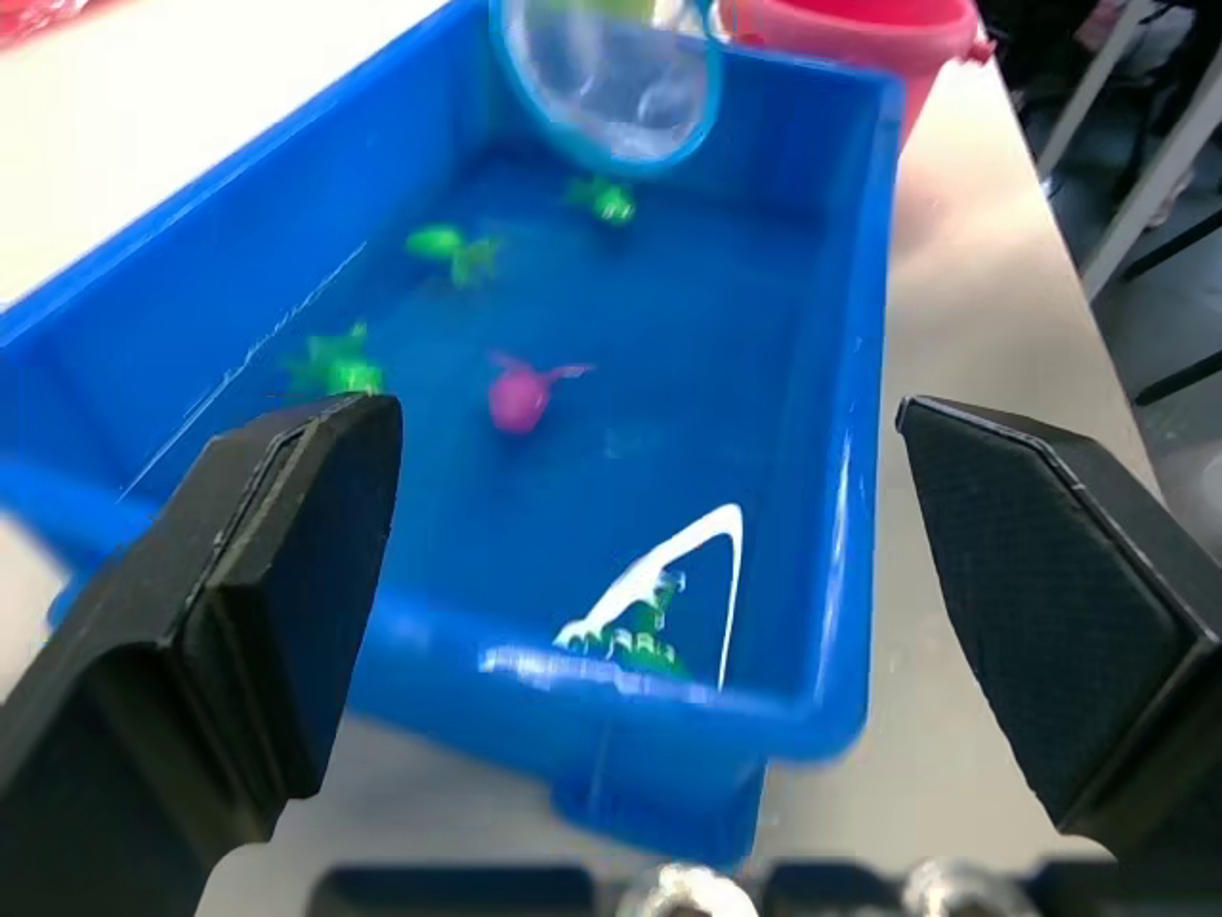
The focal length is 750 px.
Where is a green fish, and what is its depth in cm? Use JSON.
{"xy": [440, 243], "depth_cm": 29.1}
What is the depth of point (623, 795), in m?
0.160
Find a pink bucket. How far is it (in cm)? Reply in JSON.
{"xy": [875, 29], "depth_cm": 29.5}
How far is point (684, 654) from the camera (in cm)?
19.2
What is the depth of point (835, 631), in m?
0.131
